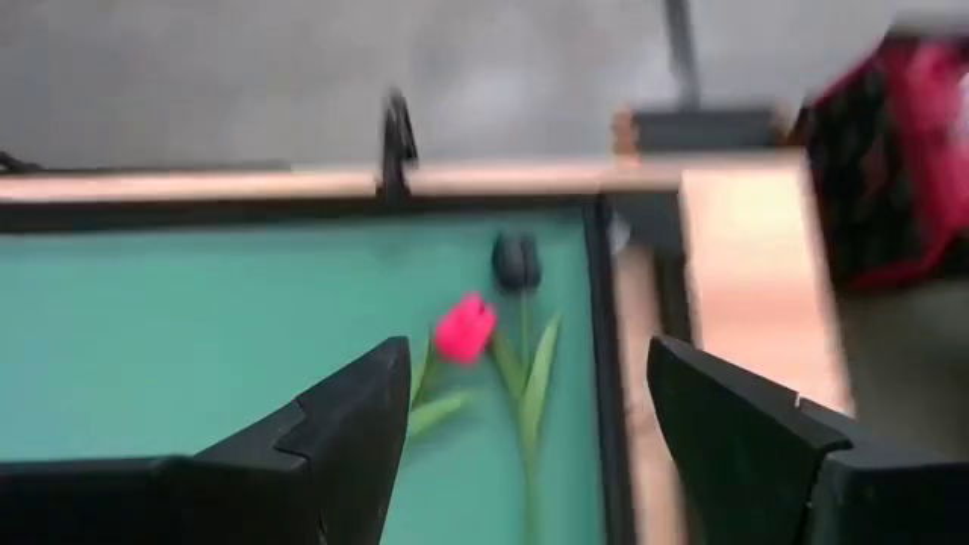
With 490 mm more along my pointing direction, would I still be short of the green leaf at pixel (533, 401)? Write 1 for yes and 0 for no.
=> 0
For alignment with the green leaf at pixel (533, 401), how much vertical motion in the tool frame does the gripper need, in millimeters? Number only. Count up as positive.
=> -153
